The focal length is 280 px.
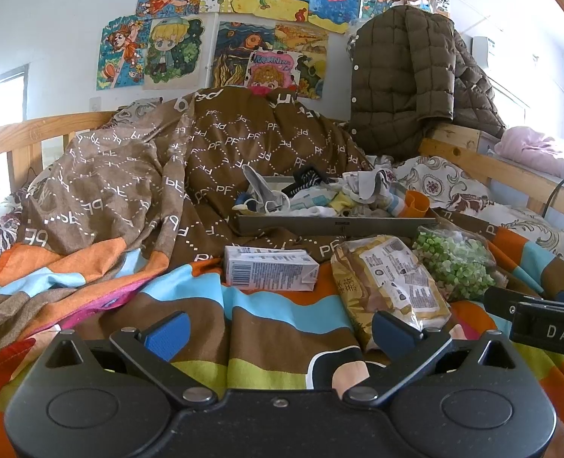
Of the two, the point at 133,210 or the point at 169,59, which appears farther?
the point at 169,59

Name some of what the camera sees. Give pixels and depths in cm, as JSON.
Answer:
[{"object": "white carton", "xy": [268, 269], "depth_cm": 32.6}, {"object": "tan packaged bag", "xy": [391, 283], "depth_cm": 27.2}, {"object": "quilted brown jacket", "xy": [402, 83], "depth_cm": 84.8}, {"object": "brown patterned quilt", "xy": [157, 174], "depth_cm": 46.4}, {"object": "orange cup", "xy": [414, 204], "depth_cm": 46.3}, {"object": "grey tray", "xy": [334, 225], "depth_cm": 44.5}]

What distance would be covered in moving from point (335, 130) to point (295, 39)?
2.173 ft

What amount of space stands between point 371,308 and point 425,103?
0.772 m

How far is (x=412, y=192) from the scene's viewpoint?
0.506m

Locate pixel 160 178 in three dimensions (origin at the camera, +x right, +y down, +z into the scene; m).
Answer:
(-0.210, -0.090, 0.456)

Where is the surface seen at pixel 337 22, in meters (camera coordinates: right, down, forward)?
(0.267, -1.007, 1.083)

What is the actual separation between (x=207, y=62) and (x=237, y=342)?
1.270 meters

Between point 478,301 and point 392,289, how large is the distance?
17.4 cm

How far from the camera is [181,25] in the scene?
99.9cm

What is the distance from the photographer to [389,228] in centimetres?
44.2

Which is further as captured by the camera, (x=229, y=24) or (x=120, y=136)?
(x=229, y=24)

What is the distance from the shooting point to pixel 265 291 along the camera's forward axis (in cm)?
30.5

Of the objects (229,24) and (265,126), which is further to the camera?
(229,24)

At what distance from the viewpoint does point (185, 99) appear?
32.98 inches

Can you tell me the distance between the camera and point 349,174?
0.530 metres

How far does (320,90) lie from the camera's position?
1.222m

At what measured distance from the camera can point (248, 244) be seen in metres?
0.411
